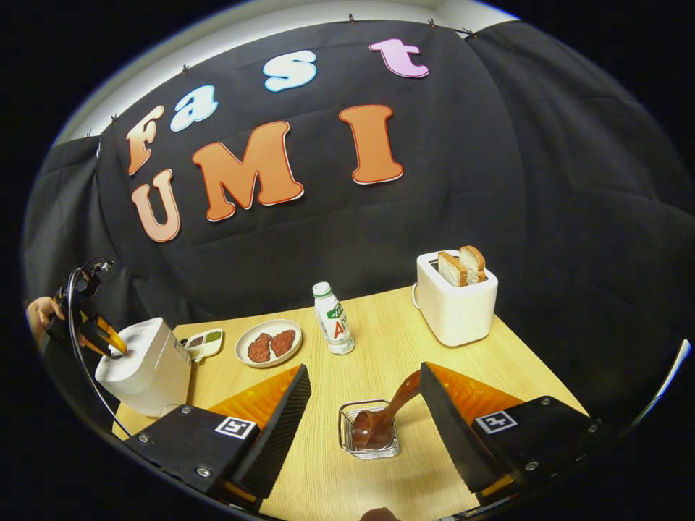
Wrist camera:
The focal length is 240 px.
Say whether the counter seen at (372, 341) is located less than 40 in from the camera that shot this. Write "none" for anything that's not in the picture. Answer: Yes.
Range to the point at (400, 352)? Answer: Approx. 18.6 in.
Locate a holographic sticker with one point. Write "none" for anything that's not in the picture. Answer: none
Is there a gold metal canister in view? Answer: No.
